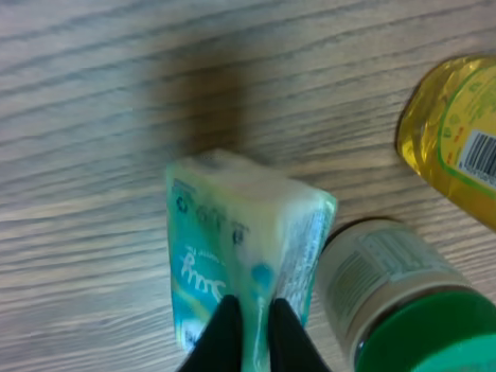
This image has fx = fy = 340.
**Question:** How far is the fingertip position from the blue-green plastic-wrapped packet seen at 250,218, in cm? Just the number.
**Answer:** 2.9

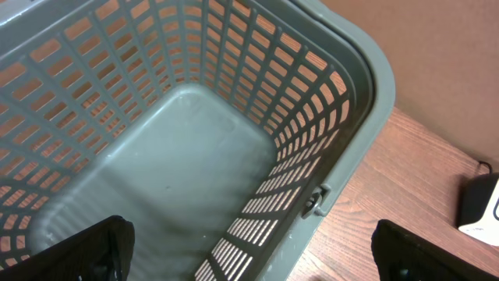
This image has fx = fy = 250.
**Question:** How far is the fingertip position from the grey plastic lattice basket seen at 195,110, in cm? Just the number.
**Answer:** 39.8

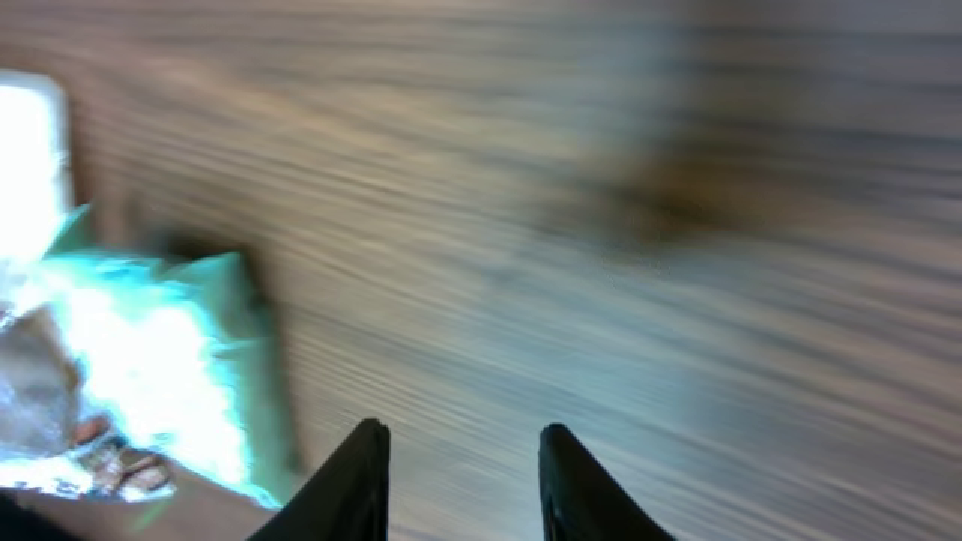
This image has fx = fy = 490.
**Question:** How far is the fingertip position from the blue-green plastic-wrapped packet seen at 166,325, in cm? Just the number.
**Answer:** 10.4

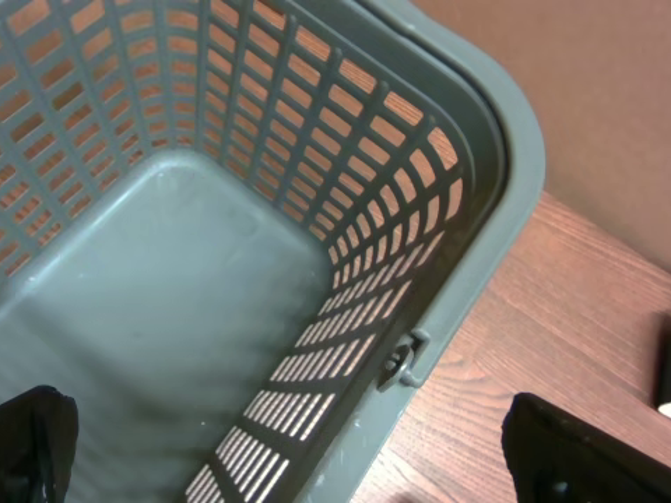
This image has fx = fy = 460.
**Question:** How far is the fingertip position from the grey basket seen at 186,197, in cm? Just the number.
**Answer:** 39.3

